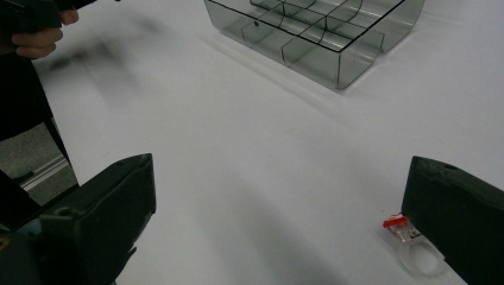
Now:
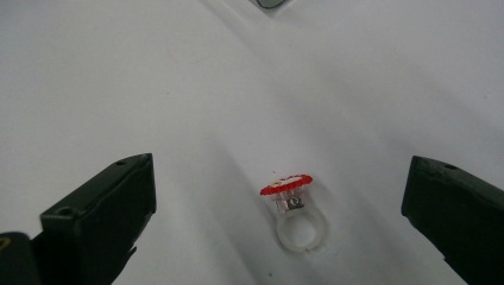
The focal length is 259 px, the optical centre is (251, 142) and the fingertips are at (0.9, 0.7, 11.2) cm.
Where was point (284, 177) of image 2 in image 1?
[393, 214]
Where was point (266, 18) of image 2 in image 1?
[339, 96]
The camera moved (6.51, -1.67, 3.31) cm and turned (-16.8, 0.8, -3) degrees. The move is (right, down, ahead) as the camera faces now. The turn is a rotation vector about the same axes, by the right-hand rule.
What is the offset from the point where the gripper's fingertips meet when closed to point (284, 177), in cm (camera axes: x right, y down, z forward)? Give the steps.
In image 1: (393, 214)
Lens distortion: small
Corrected for the turn = (393, 214) rotated by (16.8, -0.8, 3) degrees = (381, 143)
Parallax in x = 381 - 284 = 97 px
Pixels from centre = 381 - 251 = 130 px
Depth = (focal length · move right - pixels from centre · move ahead) / parallax = (259 · 6.51 - 130 · 3.31) / 97 = (1686.09 - 430.3) / 97 = 1255.79 / 97 = 12.9 cm
Right of the camera = (x - centre x) · depth / focal length = (284 - 251) · 12.9 / 259 = 1.6 cm
Down from the camera = (y - centre y) · depth / focal length = (177 - 142) · 12.9 / 259 = 1.7 cm
Offset = (right, down, depth) - fingertips = (1.6, 1.7, 12.9) - (0.9, 0.7, 11.2) = (0.7, 1.0, 1.7) cm
Would the fingertips close on that exact spot? maybe
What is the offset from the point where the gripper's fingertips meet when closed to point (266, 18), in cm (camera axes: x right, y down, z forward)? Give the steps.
In image 1: (339, 96)
Lens distortion: small
Corrected for the turn = (339, 96) rotated by (16.8, -0.8, 3) degrees = (348, 17)
Parallax in x = 348 - 266 = 82 px
Pixels from centre = 348 - 251 = 97 px
Depth = (focal length · move right - pixels from centre · move ahead) / parallax = (259 · 6.51 - 97 · 3.31) / 82 = (1686.09 - 321.07) / 82 = 1365.02 / 82 = 16.6 cm
Right of the camera = (x - centre x) · depth / focal length = (266 - 251) · 16.6 / 259 = 1.0 cm
Down from the camera = (y - centre y) · depth / focal length = (18 - 142) · 16.6 / 259 = -7.9 cm
Offset = (right, down, depth) - fingertips = (1.0, -7.9, 16.6) - (0.9, 0.7, 11.2) = (0.1, -8.6, 5.4) cm
Would the fingertips close on that exact spot? no
